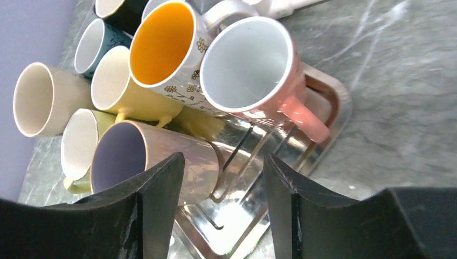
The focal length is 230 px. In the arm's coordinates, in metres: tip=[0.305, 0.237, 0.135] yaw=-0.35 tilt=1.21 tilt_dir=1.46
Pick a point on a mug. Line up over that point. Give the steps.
Mug: at (35, 103)
Where the gripper would land: (289, 172)
Gap right in the picture ≈ -0.303 m
Gap up in the picture ≈ 0.096 m
Picture right, in the arm's axes = (cos(yaw), sin(yaw)) = (cos(-0.35), sin(-0.35)) = (0.939, -0.343)
Picture up, in the arm's axes = (-sin(yaw), cos(yaw)) = (0.343, 0.939)
Move = gap right × picture right + gap up × picture up = -0.303 × (0.939, -0.343) + 0.096 × (0.343, 0.939) = (-0.252, 0.194) m
Goal = tip + move = (0.305, 0.237) + (-0.252, 0.194) = (0.053, 0.431) m
Distance to move = √((-0.252)² + 0.194²) = 0.318 m
Already lined up (within 0.02 m)? 0.318 ≥ 0.02, so no
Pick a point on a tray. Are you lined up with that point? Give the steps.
Tray: at (221, 226)
Where the gripper would land: (289, 172)
Gap right in the picture ≈ -0.087 m
Gap up in the picture ≈ -0.060 m
Picture right, in the arm's axes = (cos(yaw), sin(yaw)) = (cos(-0.35), sin(-0.35)) = (0.939, -0.343)
Picture up, in the arm's axes = (-sin(yaw), cos(yaw)) = (0.343, 0.939)
Move = gap right × picture right + gap up × picture up = -0.087 × (0.939, -0.343) + (-0.060) × (0.343, 0.939) = (-0.102, -0.026) m
Goal = tip + move = (0.305, 0.237) + (-0.102, -0.026) = (0.203, 0.211) m
Distance to move = √((-0.102)² + (-0.026)²) = 0.105 m
Lined up (within 0.02 m)? 0.105 ≥ 0.02, so no
